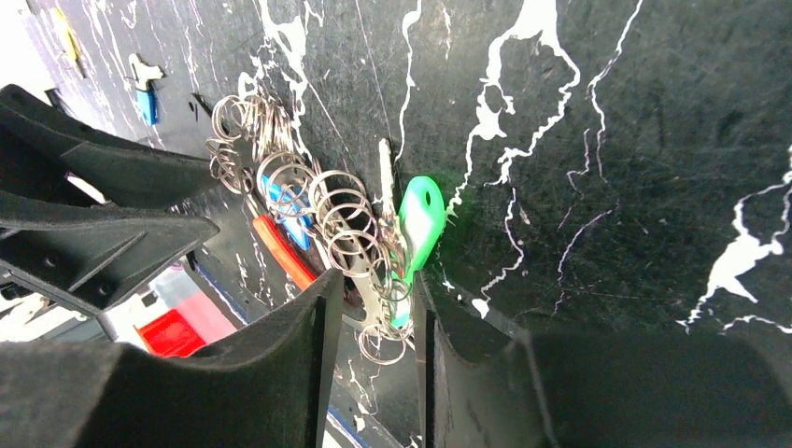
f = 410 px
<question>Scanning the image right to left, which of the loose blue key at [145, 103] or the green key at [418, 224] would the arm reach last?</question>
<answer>the loose blue key</answer>
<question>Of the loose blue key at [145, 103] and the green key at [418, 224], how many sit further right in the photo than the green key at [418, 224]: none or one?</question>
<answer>none</answer>
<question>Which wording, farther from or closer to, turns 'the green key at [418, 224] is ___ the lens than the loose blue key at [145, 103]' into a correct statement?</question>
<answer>closer to</answer>
